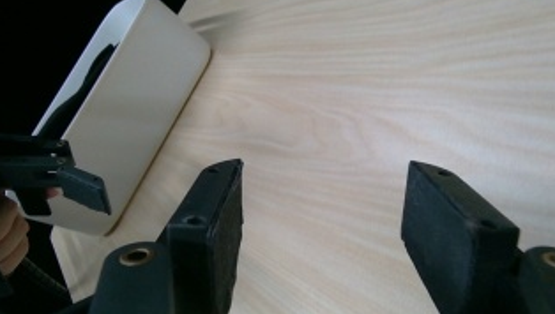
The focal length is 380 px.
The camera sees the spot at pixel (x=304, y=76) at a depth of 30.3 centimetres.
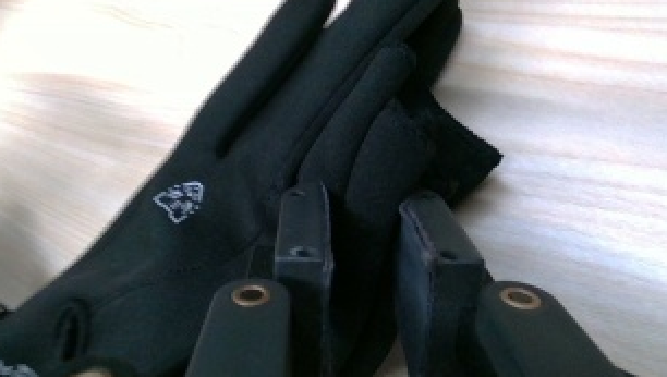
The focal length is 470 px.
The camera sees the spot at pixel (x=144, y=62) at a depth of 21.8 centimetres.
